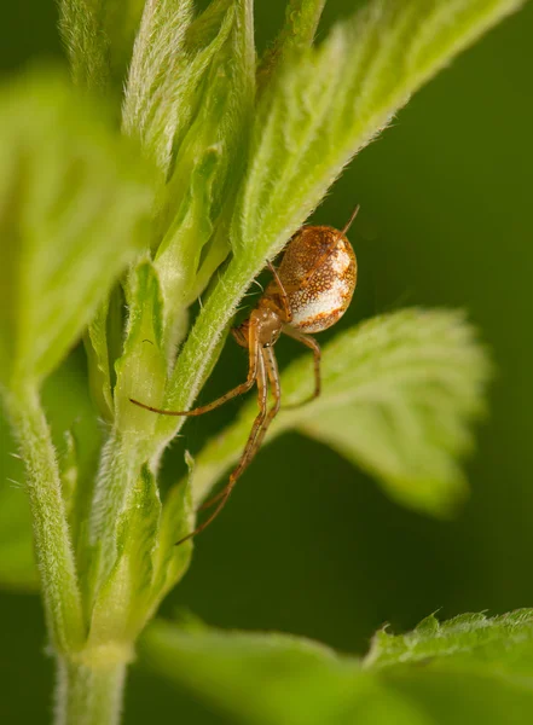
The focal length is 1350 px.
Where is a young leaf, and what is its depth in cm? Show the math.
Position in the image: (382, 406)
Endpoints: (198, 457), (486, 380)
Span in pixels = sqrt((486 - 198)^2 + (457 - 380)^2) = 298 px
True span: about 1.2 cm
Depth = focal length * true span / span in pixels = 1350 * 1.2 / 298 = 5.4 cm
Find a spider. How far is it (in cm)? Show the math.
Position in the image: (289, 314)
Endpoints: (178, 544), (357, 206)
Span in pixels = sqrt((357 - 178)^2 + (544 - 206)^2) = 382 px
True span: about 1.3 cm
Depth = focal length * true span / span in pixels = 1350 * 1.3 / 382 = 4.6 cm
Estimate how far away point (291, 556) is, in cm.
6.8
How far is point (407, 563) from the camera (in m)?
0.066
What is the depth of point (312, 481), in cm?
6.8
